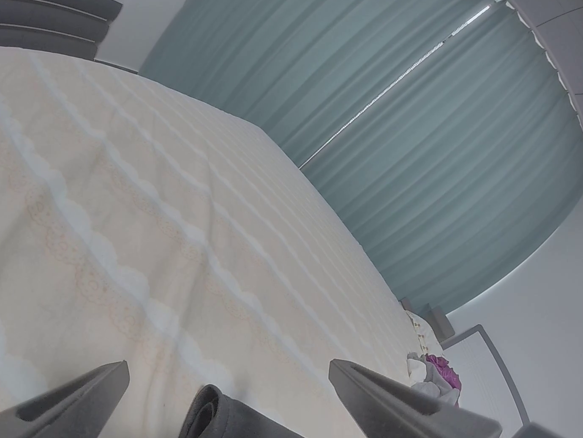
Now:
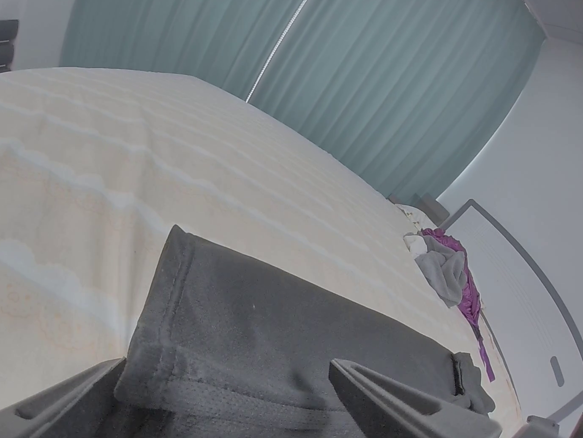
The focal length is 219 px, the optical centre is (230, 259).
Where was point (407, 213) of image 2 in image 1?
[415, 324]
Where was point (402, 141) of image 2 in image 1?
[431, 251]
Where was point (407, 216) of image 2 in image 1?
[414, 328]
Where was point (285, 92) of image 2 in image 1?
[338, 171]
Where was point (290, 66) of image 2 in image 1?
[350, 149]
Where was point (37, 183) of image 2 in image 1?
[67, 269]
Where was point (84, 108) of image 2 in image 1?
[150, 148]
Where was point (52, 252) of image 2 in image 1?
hidden
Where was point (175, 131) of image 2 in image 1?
[235, 208]
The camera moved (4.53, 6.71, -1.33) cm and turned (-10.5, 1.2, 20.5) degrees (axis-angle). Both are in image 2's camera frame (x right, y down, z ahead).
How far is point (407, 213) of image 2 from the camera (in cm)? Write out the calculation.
In image 1: (415, 324)
Lens distortion: too large to triangulate
Depth ≈ 116.1 cm
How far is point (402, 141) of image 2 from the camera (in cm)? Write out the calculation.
In image 1: (431, 251)
Lens distortion: too large to triangulate
Depth ≈ 120.3 cm
